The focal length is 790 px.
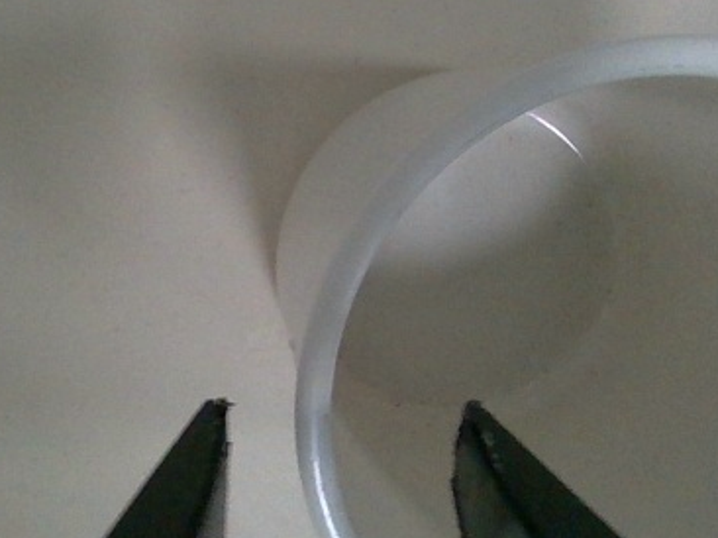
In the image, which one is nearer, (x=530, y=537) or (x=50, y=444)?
(x=530, y=537)

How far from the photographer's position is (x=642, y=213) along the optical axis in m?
0.181

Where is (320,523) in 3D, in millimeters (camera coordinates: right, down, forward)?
(-5, 33, 103)

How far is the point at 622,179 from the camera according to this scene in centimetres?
18.3

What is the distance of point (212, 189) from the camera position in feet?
0.570

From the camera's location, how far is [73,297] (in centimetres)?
17.2

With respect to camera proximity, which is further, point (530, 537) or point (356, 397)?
point (356, 397)

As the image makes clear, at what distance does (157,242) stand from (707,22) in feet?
0.446

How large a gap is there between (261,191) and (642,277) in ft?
0.287

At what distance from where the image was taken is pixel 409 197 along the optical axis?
9.7 cm

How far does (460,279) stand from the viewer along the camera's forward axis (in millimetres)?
188

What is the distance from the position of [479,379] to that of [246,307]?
59 mm

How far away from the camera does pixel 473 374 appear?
0.193 m

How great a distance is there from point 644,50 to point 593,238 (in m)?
0.097

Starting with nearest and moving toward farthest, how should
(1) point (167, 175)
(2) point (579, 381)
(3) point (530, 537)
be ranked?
(3) point (530, 537) < (1) point (167, 175) < (2) point (579, 381)

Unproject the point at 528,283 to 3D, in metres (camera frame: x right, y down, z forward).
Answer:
(0.039, 0.003, 0.191)

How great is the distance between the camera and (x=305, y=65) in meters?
0.172

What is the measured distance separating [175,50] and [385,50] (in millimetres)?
46

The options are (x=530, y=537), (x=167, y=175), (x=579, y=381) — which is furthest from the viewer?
(x=579, y=381)

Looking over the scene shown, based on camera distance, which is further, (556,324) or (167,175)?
(556,324)

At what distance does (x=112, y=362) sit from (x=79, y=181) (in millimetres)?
43

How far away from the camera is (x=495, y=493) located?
88 millimetres

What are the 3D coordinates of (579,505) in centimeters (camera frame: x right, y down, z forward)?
(2.2, 2.4, 8.4)
